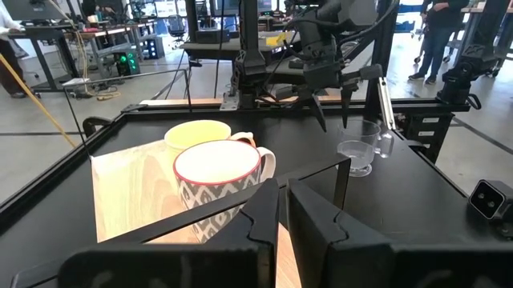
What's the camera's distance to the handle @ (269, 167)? 29.0 cm.
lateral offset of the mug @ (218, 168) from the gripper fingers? Left by 4.8 cm.
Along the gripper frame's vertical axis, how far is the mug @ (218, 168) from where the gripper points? Down by 4.5 cm.
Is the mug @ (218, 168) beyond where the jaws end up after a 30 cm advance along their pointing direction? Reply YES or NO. NO.
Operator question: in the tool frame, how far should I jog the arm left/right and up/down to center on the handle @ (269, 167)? Right by 0.2 cm, down by 6.6 cm.
